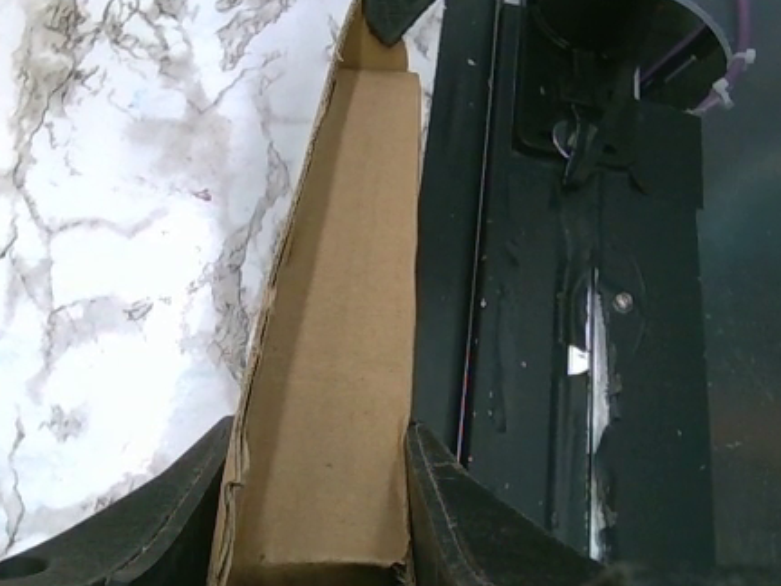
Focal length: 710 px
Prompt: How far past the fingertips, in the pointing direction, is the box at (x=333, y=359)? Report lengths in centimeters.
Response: 1.0 centimeters.

